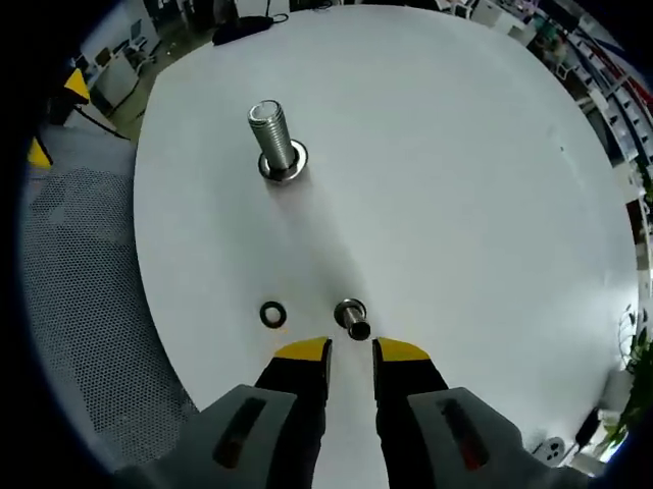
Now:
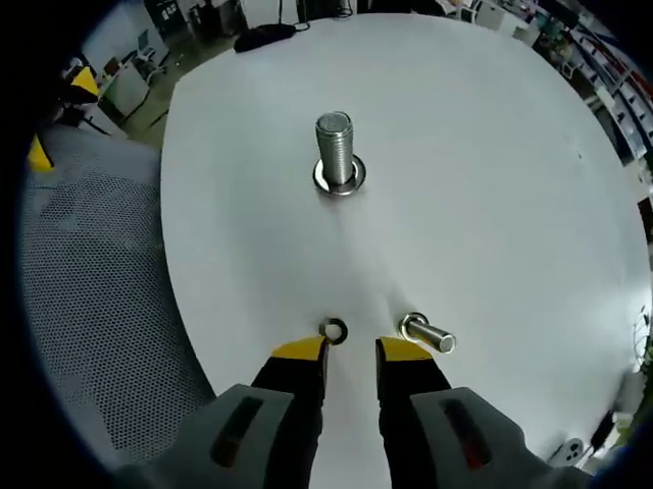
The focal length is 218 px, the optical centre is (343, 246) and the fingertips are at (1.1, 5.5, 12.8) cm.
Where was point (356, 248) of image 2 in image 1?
[298, 233]
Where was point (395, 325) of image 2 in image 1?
[334, 311]
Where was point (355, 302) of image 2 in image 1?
[298, 287]
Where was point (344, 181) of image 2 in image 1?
[286, 168]
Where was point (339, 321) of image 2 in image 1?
[277, 304]
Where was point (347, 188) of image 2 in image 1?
[288, 174]
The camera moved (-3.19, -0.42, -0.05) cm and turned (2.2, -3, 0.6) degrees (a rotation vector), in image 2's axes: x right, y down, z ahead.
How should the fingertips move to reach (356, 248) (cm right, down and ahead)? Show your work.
Match in image 1: (298, 233)
Lens distortion: small
Corrected for the turn = (298, 233) rotated by (-2.2, 3, -0.6) degrees = (310, 242)
Disparity in x = 310 - 356 = -46 px
Pixels from centre = 310 - 343 = -33 px
Depth = (focal length * move right - pixels from centre * move ahead) / disparity = (218 * (-3.19) - (-33) * (-0.05)) / (-46) = (-695.42 - 1.65) / (-46) = -697.07 / (-46) = 15.2 cm
Right of the camera = (x - centre x) * depth / focal length = (356 - 343) * 15.2 / 218 = 0.9 cm
Down from the camera = (y - centre y) * depth / focal length = (248 - 246) * 15.2 / 218 = 0.1 cm
Offset = (right, down, depth) - fingertips = (0.9, 0.1, 15.2) - (1.1, 5.5, 12.8) = (-0.2, -5.4, 2.4) cm
Would closing now pinch that exact spot? no
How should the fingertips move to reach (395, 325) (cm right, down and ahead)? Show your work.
Match in image 1: (334, 311)
Lens distortion: too large to triangulate
Depth by eye: about 13.7 cm
Right of the camera: about 3.5 cm
Down from the camera: about 5.4 cm
Offset = (right, down, depth) - fingertips = (3.5, 5.4, 13.7) - (1.1, 5.5, 12.8) = (2.4, -0.1, 0.9) cm
Would closing now pinch that exact spot? maybe
